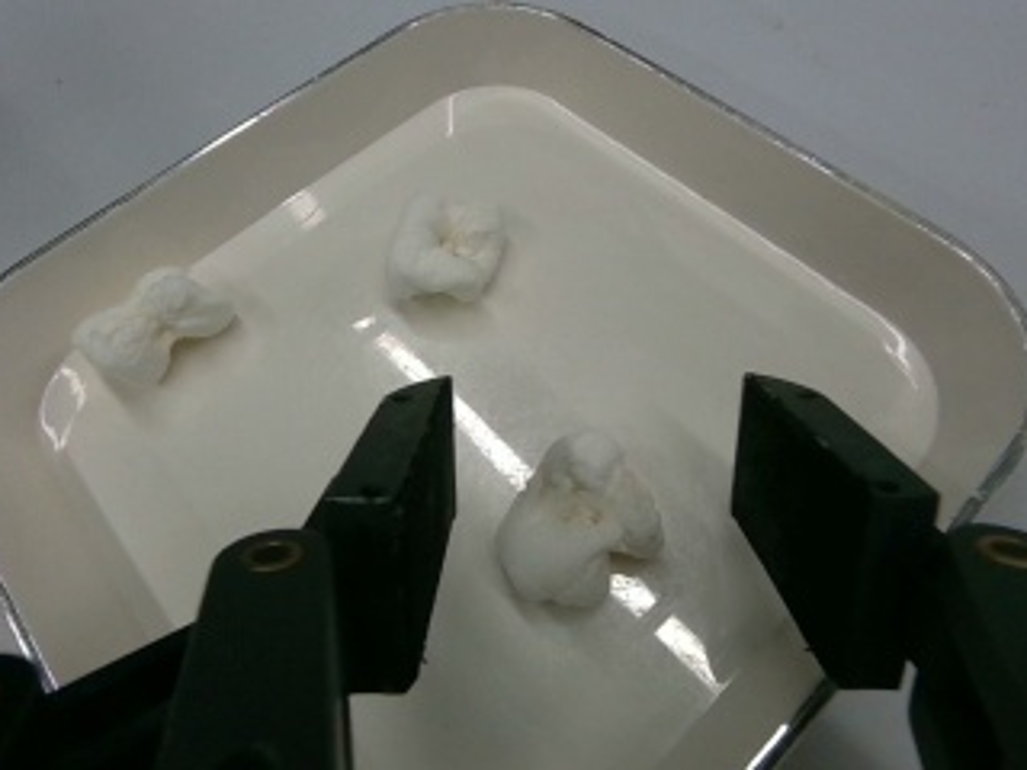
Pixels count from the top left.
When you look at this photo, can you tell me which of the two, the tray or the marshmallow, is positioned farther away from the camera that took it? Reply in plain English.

Comparing how far the tray and the marshmallow are from the camera, the farther is the tray.

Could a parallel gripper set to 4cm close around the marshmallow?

Yes

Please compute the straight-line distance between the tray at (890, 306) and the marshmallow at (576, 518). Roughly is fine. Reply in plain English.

The distance from the tray to the marshmallow is 7cm.

